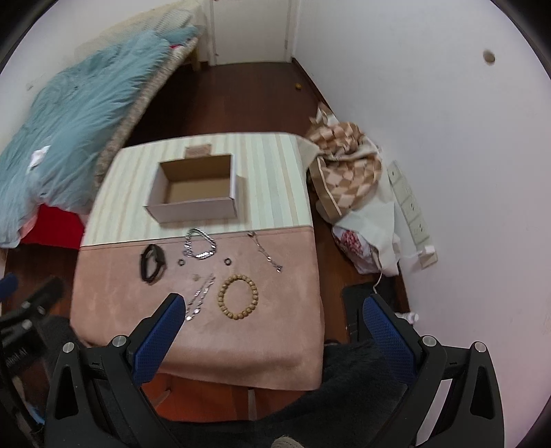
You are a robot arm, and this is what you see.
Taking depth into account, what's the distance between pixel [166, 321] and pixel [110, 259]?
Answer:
Approximately 42.9 centimetres
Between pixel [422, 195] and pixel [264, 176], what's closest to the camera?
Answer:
Pixel [264, 176]
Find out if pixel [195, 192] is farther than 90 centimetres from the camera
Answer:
Nope
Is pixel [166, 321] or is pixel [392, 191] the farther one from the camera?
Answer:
Pixel [392, 191]
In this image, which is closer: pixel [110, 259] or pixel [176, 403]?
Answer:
Pixel [110, 259]
